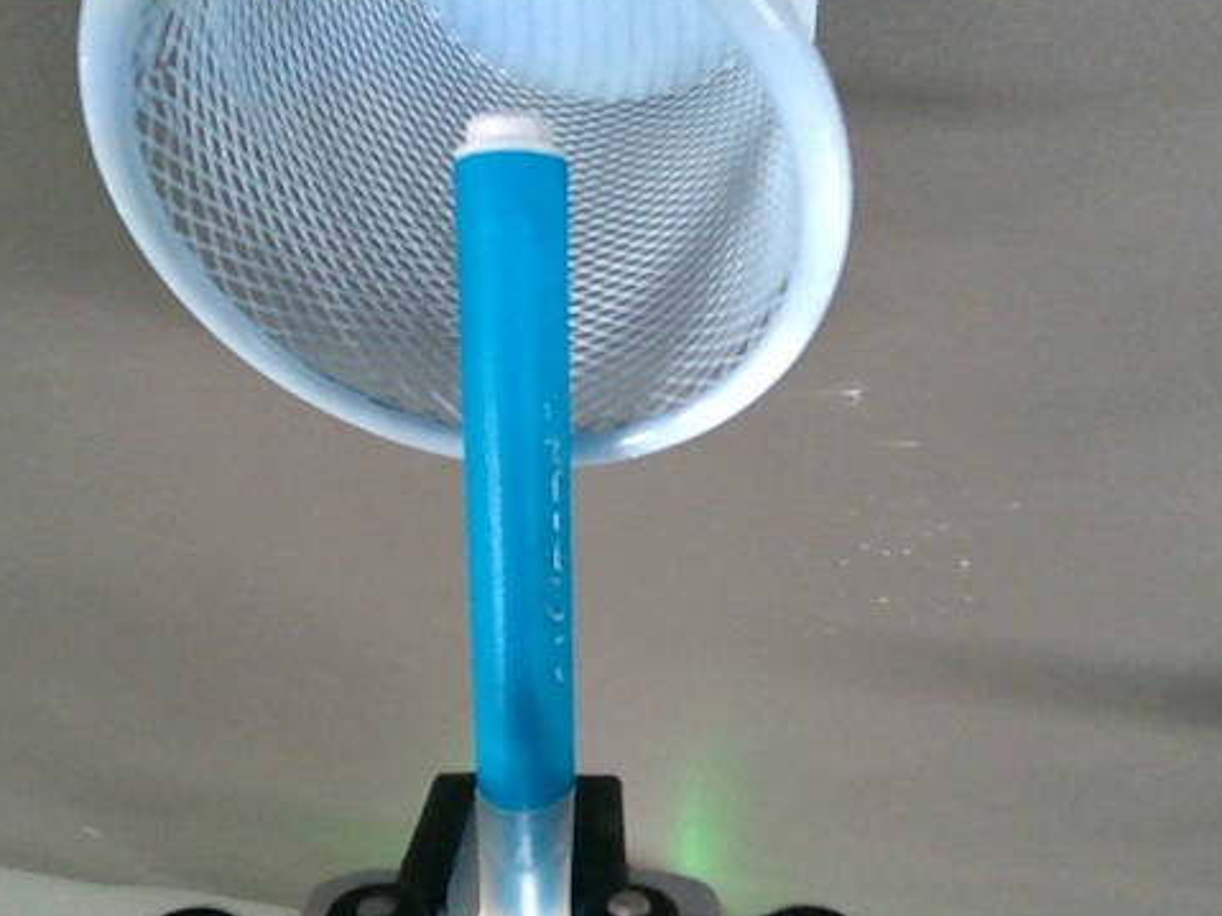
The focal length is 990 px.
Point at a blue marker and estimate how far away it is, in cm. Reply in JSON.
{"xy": [508, 164], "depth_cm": 12.5}
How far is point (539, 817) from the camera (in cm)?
14.7
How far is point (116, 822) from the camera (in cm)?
72.2
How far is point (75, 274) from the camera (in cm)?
27.9
